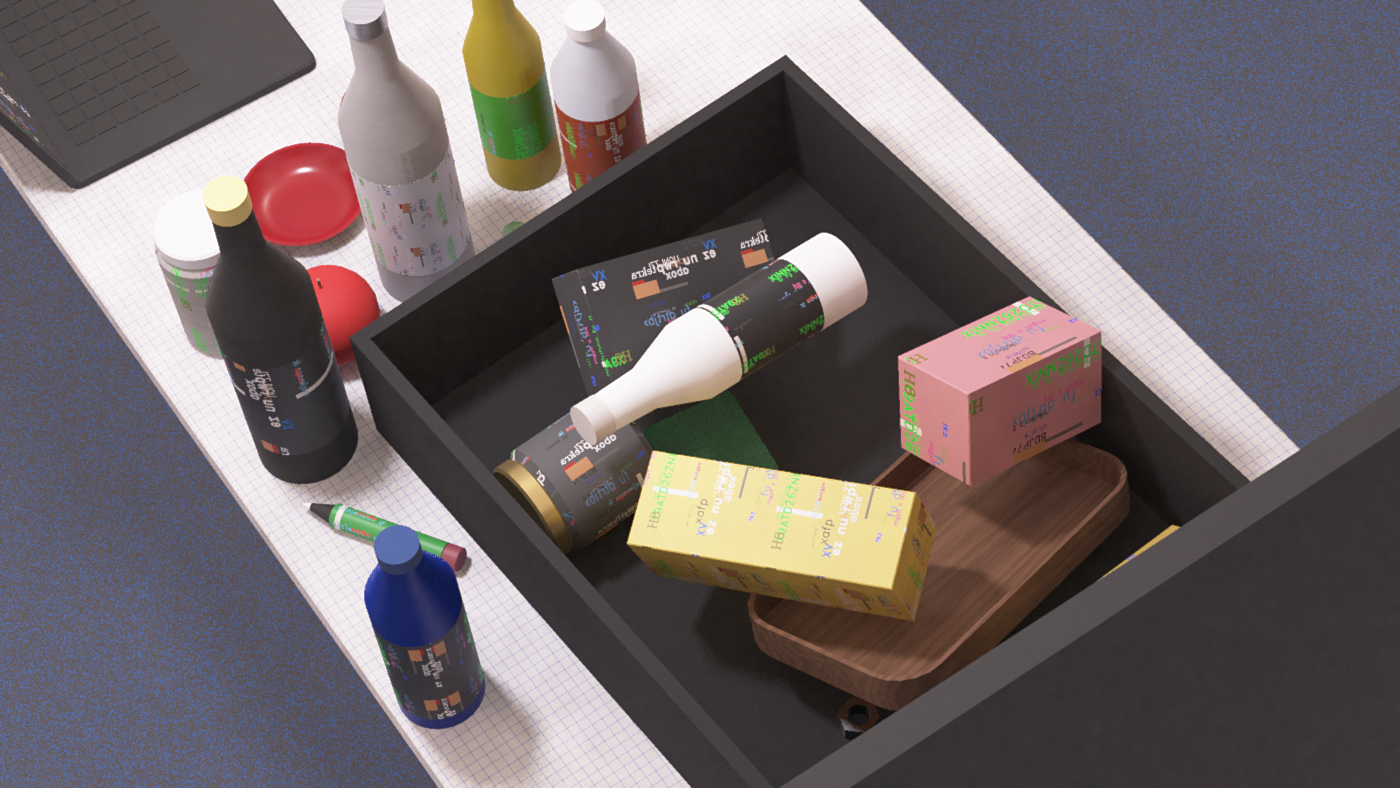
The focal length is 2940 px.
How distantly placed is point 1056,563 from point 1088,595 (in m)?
0.528

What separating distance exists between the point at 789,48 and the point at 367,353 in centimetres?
49.1

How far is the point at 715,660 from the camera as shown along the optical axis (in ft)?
6.778

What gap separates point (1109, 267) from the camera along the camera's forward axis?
2.235 metres

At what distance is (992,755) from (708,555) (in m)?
0.493

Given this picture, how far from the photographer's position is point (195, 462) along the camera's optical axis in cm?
325.9

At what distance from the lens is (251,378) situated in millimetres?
2067

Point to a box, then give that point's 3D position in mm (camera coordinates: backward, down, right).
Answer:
(1000, 390), at (-1983, -2, 203)

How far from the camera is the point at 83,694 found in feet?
10.181

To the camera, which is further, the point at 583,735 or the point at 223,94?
the point at 223,94

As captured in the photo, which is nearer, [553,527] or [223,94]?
[553,527]

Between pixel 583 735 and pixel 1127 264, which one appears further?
pixel 1127 264

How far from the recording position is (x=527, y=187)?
2.315 metres

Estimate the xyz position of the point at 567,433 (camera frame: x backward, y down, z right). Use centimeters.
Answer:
(-208.1, 2.8, -9.4)

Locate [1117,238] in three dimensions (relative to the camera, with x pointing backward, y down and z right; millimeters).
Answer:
(-3338, -176, 474)

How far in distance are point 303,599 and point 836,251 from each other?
1226 millimetres

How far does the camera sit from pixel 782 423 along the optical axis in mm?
2174

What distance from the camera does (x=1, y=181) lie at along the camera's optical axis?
3507 mm
